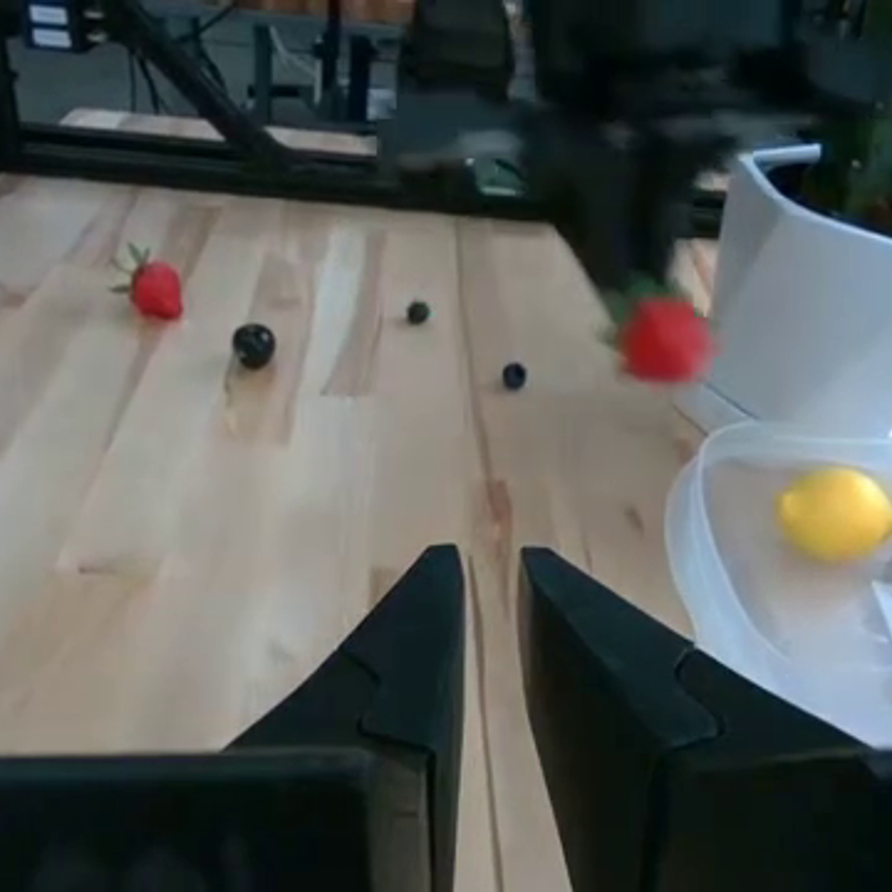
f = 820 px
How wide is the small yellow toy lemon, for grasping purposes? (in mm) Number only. 46
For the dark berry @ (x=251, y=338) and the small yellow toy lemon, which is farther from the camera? dark berry
